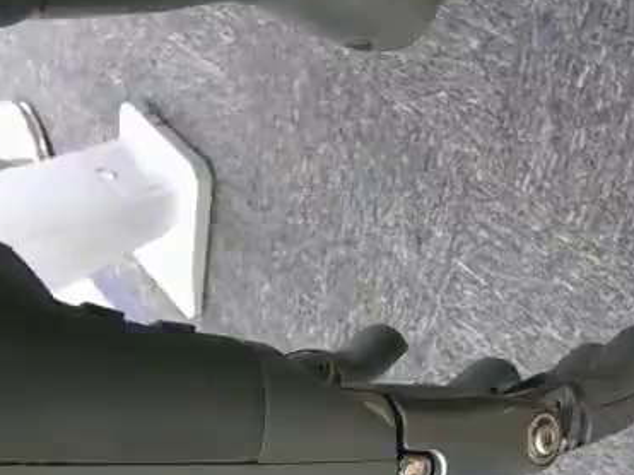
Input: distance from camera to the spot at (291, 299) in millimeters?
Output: 1392 millimeters
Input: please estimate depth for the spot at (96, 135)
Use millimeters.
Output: 1981 millimeters
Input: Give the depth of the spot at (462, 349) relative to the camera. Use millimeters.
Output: 1021 millimeters
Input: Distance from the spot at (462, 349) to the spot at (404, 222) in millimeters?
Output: 199 millimeters
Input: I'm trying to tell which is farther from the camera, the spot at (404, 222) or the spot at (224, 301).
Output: the spot at (224, 301)
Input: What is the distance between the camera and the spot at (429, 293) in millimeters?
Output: 1051 millimeters
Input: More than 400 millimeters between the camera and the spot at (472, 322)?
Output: yes
